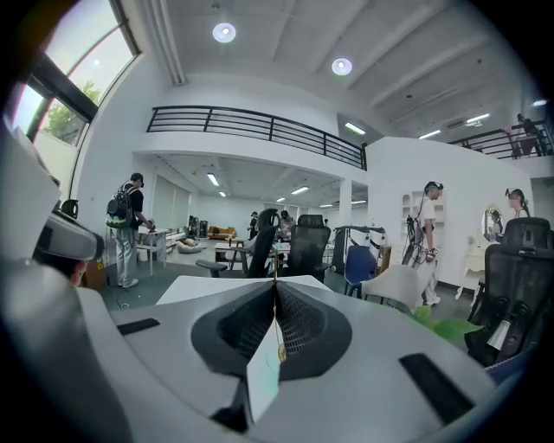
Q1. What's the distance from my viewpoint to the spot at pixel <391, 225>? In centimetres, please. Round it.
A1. Close to 243 centimetres.

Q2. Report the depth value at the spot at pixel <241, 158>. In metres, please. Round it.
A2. Its depth is about 2.52 metres.

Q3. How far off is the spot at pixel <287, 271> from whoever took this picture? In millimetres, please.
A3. The camera is 1473 millimetres from the spot at pixel <287, 271>.

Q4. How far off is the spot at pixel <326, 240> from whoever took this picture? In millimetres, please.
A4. It's roughly 1449 millimetres from the lens.

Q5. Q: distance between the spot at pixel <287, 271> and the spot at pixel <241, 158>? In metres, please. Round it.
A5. The distance is about 2.30 metres.

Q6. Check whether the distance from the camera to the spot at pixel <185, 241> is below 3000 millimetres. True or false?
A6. false

